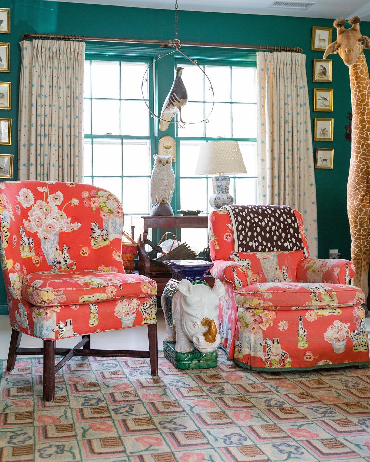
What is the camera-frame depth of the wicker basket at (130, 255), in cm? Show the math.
Edges: (127, 233), (127, 273)
Physical size parallel to the image plane ≈ 34.1 cm
Size in pixels = 273 − 233 = 40 px
Focal length ≈ 490 px
Distance = focal length × physical size / size in pixels = 490 × 34.1 / 40 = 417.7 cm
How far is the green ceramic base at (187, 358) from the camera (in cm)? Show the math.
Edges: (163, 352), (217, 363)
Physical size parallel to the image plane ≈ 30.6 cm
Size in pixels = √((217 − 163)² + (363 − 352)²) = 55 px
Distance = focal length × physical size / size in pixels = 490 × 30.6 / 55 = 272.6 cm
